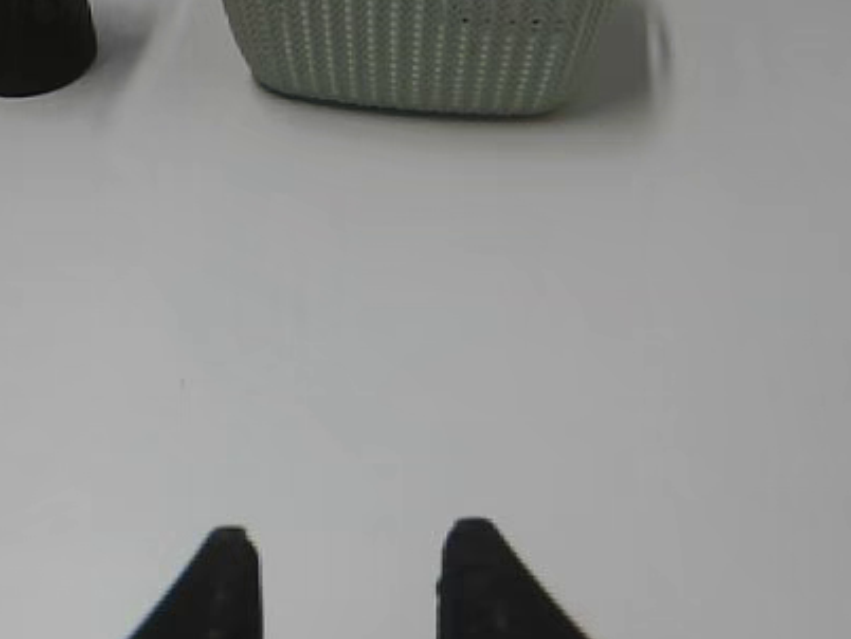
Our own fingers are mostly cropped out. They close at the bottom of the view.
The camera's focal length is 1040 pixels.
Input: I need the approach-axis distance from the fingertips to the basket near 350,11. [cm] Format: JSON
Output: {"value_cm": 41.1}
